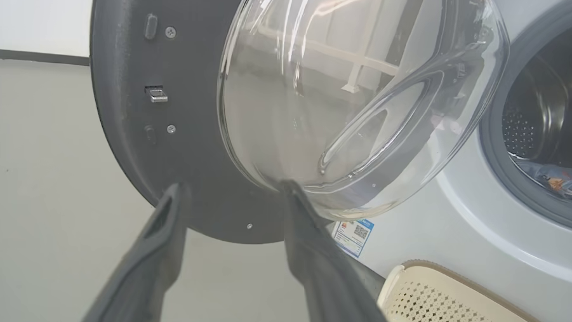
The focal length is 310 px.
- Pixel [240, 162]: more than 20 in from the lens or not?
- no
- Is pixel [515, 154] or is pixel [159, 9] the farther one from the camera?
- Pixel [515, 154] sits farther back.
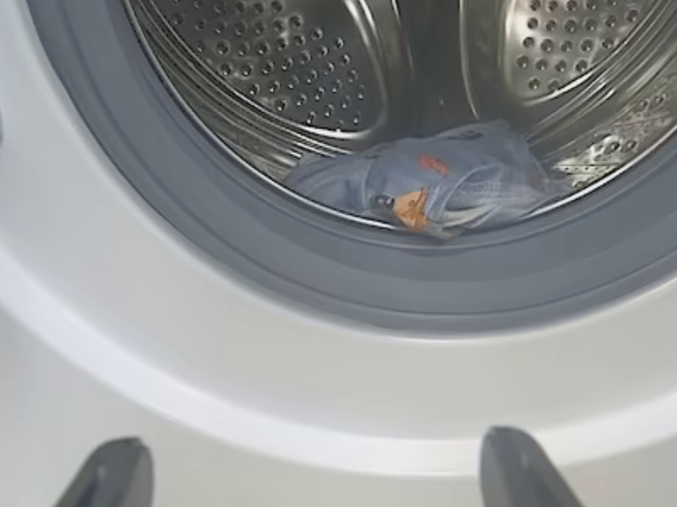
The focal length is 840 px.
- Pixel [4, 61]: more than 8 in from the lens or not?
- yes
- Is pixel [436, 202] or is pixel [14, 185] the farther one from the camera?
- Pixel [436, 202] sits farther back.
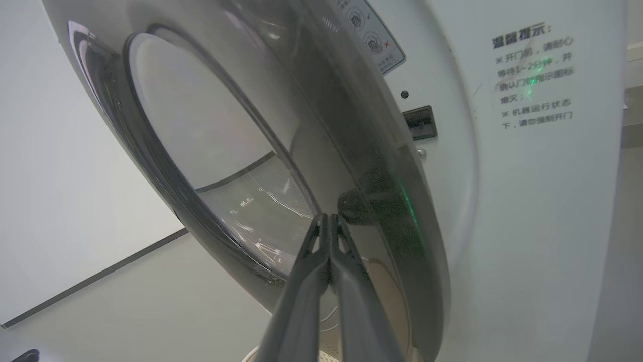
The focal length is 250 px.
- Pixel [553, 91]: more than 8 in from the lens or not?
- no
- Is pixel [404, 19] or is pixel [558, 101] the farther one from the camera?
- Pixel [404, 19] sits farther back.
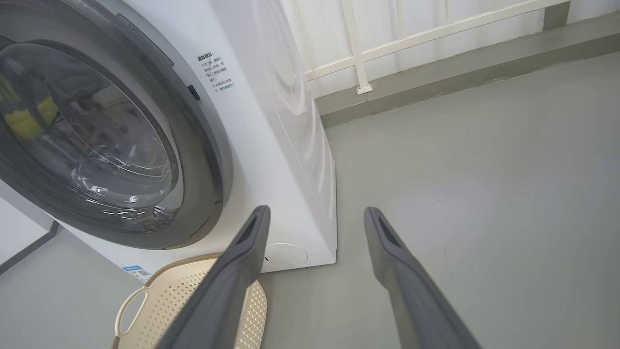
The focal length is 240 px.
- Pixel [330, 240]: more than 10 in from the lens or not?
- yes
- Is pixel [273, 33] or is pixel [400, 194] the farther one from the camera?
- Pixel [400, 194] sits farther back.
